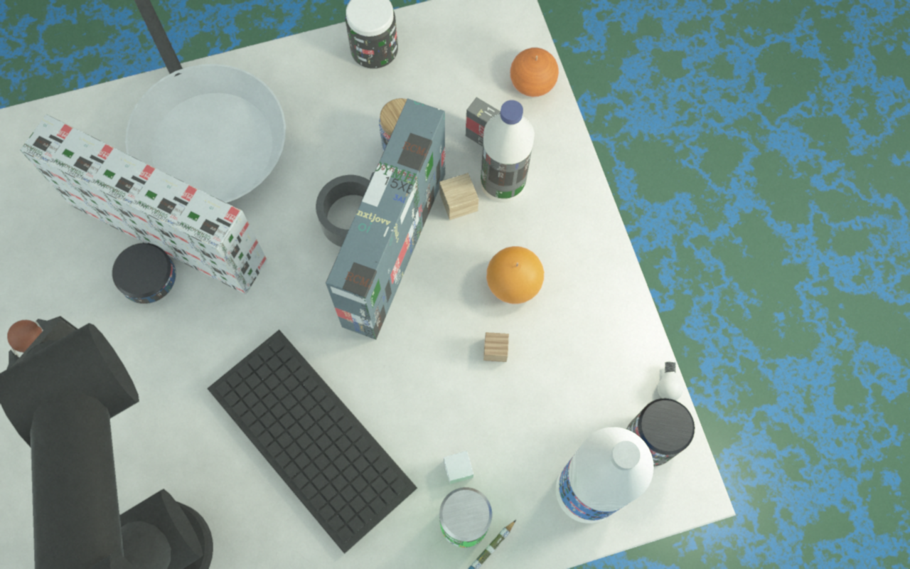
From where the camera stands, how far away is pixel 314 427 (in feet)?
4.409

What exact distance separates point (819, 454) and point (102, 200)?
1.486 m

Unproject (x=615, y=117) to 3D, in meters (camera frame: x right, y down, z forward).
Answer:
(0.373, -0.390, 2.261)

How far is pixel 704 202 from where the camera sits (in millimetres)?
2192

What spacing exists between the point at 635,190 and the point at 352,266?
1128 millimetres

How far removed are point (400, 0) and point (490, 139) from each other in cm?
116.3

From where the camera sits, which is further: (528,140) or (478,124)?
(478,124)

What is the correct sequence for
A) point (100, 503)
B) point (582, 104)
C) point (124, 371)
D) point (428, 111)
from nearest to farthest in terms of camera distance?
point (100, 503)
point (124, 371)
point (428, 111)
point (582, 104)

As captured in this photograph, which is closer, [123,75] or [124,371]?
[124,371]

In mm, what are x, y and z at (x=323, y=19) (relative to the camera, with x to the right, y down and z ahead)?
(-316, -638, 2342)

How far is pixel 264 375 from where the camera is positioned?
136.8cm

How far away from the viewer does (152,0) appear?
2.357 m

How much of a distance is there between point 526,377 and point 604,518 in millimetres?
223

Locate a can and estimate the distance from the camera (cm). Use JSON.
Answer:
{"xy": [664, 429], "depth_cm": 125.2}

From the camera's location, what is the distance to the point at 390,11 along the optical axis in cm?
146.0

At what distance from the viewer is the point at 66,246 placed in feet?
4.748

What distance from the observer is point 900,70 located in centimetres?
230.5

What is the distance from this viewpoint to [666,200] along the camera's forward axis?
7.193 feet
